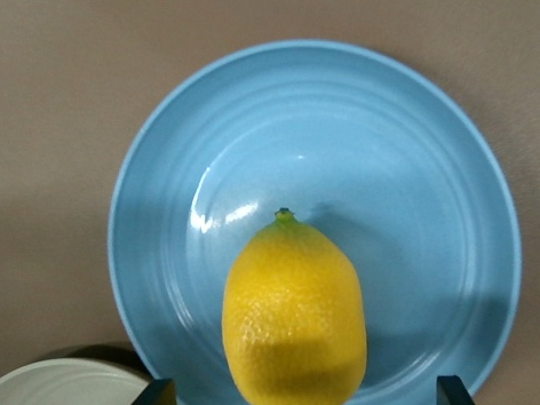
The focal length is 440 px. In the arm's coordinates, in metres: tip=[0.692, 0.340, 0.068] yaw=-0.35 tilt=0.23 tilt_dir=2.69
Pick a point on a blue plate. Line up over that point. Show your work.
Blue plate: at (426, 174)
Going straight down, the gripper lands at: (309, 380)
Offset right in the image ~ 0.040 m
Offset up in the image ~ 0.076 m
Image right, in the arm's axes = (cos(yaw), sin(yaw)) = (cos(-0.35), sin(-0.35)) = (0.939, -0.343)
Image up, in the arm's axes = (-sin(yaw), cos(yaw)) = (0.343, 0.939)
Move = offset right * image right + offset up * image up = 0.040 * (0.939, -0.343) + 0.076 * (0.343, 0.939) = (0.064, 0.058) m
New position = tip + move = (0.692, 0.340) + (0.064, 0.058) = (0.756, 0.398) m
Distance to move = sqrt(0.064**2 + 0.058**2) = 0.086 m
Already lined up (within 0.02 m)? 0.086 >= 0.02, so no
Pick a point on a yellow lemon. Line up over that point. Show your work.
Yellow lemon: at (294, 317)
Going straight down, the gripper lands at: (309, 380)
Offset right in the image ~ -0.006 m
Offset up in the image ~ 0.023 m
Image right, in the arm's axes = (cos(yaw), sin(yaw)) = (cos(-0.35), sin(-0.35)) = (0.939, -0.343)
Image up, in the arm's axes = (-sin(yaw), cos(yaw)) = (0.343, 0.939)
Move = offset right * image right + offset up * image up = -0.006 * (0.939, -0.343) + 0.023 * (0.343, 0.939) = (0.002, 0.024) m
New position = tip + move = (0.692, 0.340) + (0.002, 0.024) = (0.694, 0.364) m
Distance to move = sqrt(0.002**2 + 0.024**2) = 0.024 m
Already lined up (within 0.02 m)? 0.024 >= 0.02, so no
